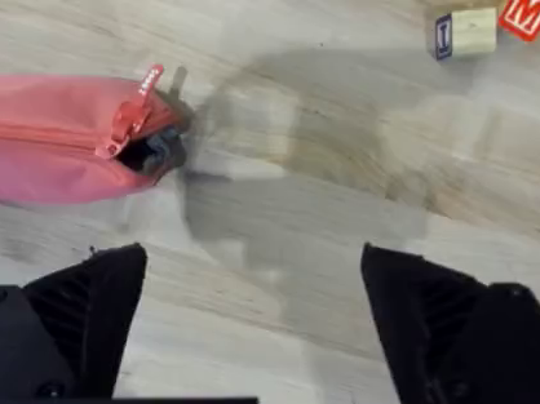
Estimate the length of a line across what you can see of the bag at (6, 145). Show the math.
Physical size ≈ 8.2 cm
Endpoints: (4, 75), (9, 199)
Apparent size = sqrt((9 - 4)^2 + (199 - 75)^2) = 124 px
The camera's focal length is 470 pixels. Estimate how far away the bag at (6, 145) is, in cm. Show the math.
Depth = focal length * physical size / apparent size = 470 * 8.2 / 124 = 31.1 cm
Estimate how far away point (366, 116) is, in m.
0.36
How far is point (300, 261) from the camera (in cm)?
39.1
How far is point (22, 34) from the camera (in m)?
0.35
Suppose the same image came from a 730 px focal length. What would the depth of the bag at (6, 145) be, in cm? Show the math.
Depth = focal length * physical size / apparent size = 730 * 8.2 / 124 = 48.3 cm
